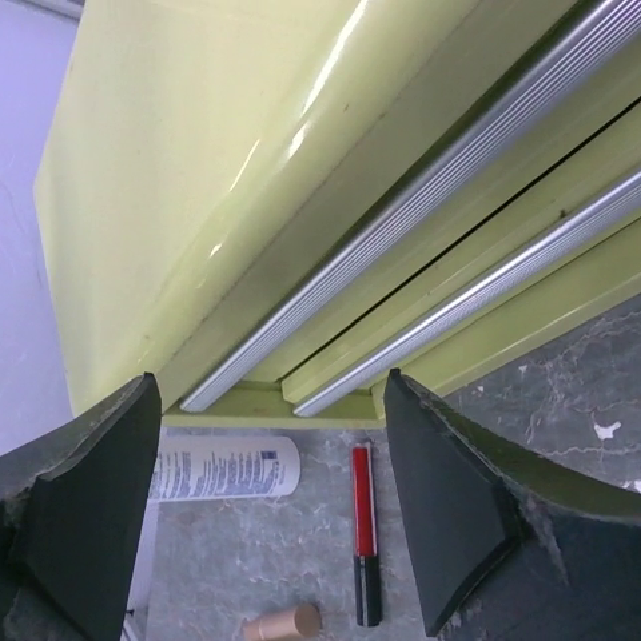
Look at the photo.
Is the ribbed silver drawer handle at pixel column 325, row 283 to the gripper's left or to its right? Tell me briefly.

right

gripper pushed 3.5 cm where it points... still short of the white label?

Yep

How should I move, left or right, to get my gripper in line with the white label? Tell me briefly.

From what I can see, left.

